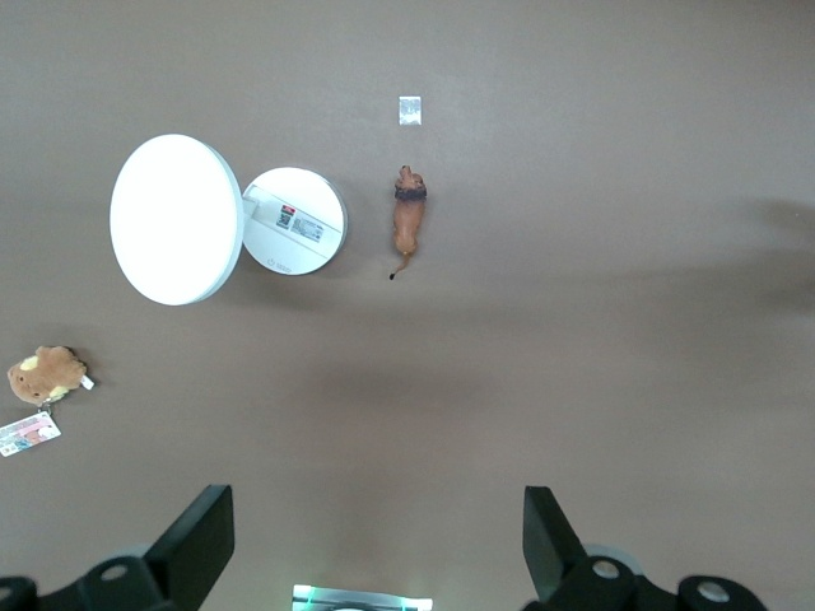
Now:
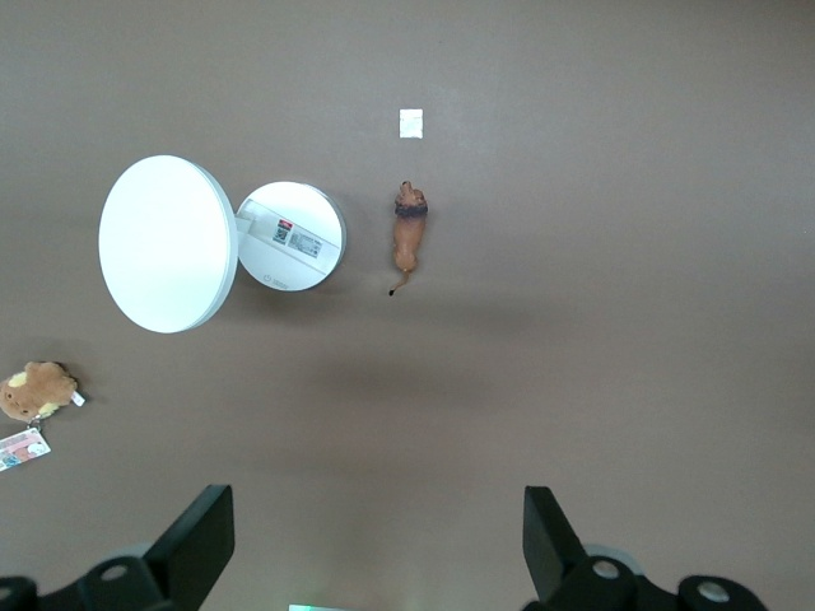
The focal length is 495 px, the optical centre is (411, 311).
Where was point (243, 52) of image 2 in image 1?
[247, 42]
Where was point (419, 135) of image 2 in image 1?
[418, 122]
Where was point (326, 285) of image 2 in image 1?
[328, 269]
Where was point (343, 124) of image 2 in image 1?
[344, 111]
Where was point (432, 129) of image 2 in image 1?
[430, 116]
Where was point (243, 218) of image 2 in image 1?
[249, 201]
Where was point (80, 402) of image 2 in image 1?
[90, 386]
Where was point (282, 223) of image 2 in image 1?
[285, 208]
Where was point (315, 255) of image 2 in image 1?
[317, 239]
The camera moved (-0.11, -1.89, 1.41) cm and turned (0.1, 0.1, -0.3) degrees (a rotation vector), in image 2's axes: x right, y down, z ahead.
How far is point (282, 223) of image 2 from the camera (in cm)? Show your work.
Match in image 1: (285, 208)
Lens distortion: small
Corrected for the turn = (285, 208) rotated by (-0.1, -0.1, 0.3) degrees = (285, 208)
Disparity in y = 208 - 223 = -15 px
Pixels from centre = 208 - 311 = -103 px
Depth = (focal length * move down - pixels from centre * move ahead) / disparity = (495 * (-1.89) - (-103) * 1.41) / (-15) = (-935.55 - (-145.23)) / (-15) = -790.32 / (-15) = 52.7 cm
